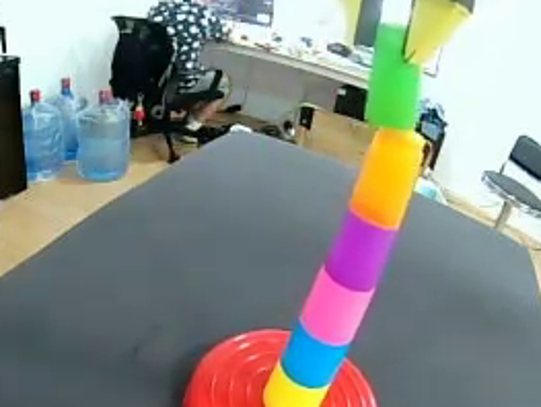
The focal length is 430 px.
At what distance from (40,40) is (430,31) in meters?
2.339

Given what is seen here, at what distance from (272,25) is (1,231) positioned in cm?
203.5

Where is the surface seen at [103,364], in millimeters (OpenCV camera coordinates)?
(-146, 141, 343)

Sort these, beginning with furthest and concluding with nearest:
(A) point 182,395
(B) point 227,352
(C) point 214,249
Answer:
(C) point 214,249 > (B) point 227,352 > (A) point 182,395

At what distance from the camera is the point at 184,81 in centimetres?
221.1

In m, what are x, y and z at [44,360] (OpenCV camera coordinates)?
(-0.199, 0.135, 0.328)

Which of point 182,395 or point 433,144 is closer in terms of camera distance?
point 182,395

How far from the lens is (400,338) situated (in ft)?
1.548

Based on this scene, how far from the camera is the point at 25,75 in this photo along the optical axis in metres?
1.982

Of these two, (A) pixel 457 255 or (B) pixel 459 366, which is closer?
(B) pixel 459 366

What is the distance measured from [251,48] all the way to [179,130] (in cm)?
62.1

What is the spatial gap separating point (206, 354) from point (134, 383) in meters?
0.077

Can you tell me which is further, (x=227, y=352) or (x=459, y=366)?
(x=459, y=366)

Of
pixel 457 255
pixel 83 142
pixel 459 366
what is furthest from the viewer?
pixel 83 142

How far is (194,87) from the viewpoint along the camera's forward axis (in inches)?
89.42

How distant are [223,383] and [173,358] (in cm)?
6.3

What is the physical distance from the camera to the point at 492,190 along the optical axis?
5.634ft

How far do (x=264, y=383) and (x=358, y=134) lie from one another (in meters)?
1.214

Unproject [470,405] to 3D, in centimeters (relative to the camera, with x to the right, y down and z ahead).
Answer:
(23.2, 20.1, 40.5)

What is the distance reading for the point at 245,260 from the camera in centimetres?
53.3

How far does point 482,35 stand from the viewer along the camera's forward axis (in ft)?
7.623

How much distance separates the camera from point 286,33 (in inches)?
105.84

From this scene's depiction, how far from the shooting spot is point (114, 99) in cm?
198.2
